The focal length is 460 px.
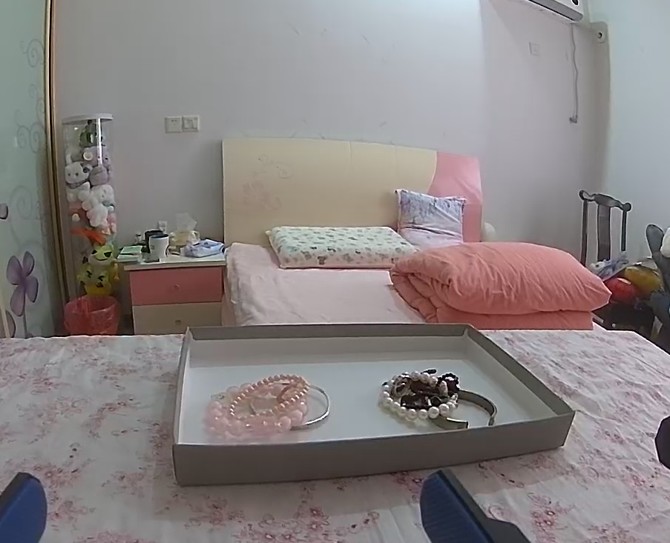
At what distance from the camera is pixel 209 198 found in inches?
90.05

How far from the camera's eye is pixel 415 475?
0.302 m

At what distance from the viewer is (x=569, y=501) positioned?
278 millimetres

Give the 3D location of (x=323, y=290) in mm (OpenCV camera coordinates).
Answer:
(-44, 72, 1709)

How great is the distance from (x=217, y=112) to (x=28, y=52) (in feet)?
3.276

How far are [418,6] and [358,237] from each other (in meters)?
1.493

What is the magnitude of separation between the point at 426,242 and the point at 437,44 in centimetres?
122.2

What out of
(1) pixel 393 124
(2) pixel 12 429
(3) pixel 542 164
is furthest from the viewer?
(3) pixel 542 164

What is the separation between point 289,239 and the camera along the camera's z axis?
2.083 metres

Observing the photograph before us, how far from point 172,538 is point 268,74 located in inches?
92.51

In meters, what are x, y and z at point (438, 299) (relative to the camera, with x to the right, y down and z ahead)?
(0.344, 0.083, 1.482)

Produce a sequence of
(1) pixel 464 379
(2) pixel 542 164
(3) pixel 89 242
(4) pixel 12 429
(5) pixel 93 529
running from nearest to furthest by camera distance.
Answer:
1. (5) pixel 93 529
2. (4) pixel 12 429
3. (1) pixel 464 379
4. (3) pixel 89 242
5. (2) pixel 542 164

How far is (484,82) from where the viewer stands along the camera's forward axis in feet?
8.441

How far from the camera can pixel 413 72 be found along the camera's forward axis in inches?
96.11

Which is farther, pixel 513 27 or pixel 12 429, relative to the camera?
pixel 513 27

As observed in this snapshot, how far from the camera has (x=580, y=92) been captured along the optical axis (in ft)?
9.167

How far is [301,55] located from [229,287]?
4.349 feet

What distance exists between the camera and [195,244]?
2140mm

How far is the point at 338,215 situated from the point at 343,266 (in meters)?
0.499

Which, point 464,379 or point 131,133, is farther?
point 131,133

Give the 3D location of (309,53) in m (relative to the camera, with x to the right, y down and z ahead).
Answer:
(-0.078, -1.177, 2.261)

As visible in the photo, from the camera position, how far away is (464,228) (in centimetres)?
258.2

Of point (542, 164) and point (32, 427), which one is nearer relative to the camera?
point (32, 427)
